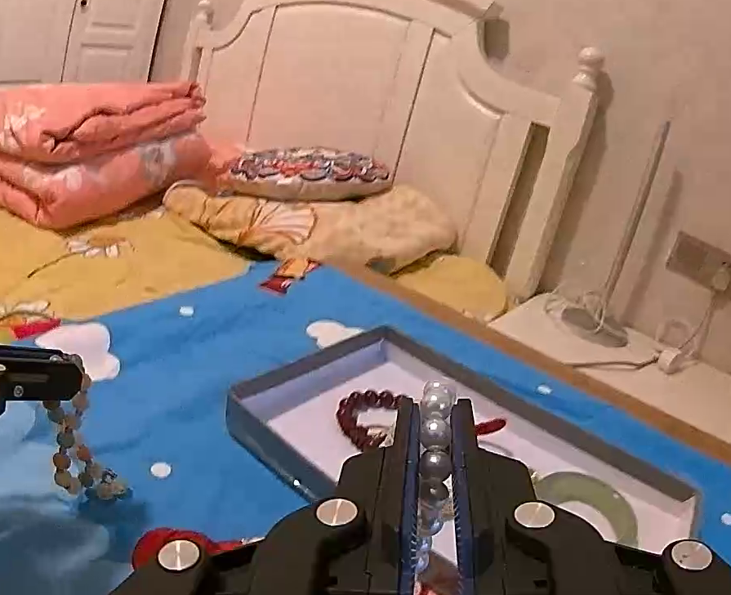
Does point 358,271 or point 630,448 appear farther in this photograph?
point 358,271

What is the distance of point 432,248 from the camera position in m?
1.116

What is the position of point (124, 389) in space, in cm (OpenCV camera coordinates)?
(-17.3, 6.4, 32.7)

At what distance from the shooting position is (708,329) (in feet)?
2.991

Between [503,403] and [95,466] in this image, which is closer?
[95,466]

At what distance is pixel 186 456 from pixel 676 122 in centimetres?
106.5

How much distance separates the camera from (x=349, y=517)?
0.078 metres

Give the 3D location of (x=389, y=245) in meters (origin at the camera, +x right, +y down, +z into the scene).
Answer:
(0.047, -0.105, 1.021)

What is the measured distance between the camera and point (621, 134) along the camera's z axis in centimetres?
95.5

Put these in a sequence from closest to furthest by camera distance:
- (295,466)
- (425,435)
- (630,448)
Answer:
(425,435), (295,466), (630,448)

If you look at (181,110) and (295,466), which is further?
(181,110)

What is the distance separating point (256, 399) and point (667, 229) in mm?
964

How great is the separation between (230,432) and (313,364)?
84 millimetres

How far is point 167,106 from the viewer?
1.142 meters

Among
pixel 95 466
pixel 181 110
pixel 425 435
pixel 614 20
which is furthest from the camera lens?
pixel 181 110

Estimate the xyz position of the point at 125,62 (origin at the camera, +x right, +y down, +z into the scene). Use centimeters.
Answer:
(-112.7, -104.5, 193.5)

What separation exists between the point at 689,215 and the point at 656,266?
0.138 metres

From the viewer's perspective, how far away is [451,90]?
1136 mm

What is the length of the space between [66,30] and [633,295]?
2.265 metres

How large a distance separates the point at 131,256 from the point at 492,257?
80.9cm

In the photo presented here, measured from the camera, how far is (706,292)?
903 millimetres

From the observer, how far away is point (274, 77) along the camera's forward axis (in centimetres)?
149.7

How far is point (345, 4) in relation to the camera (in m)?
1.272
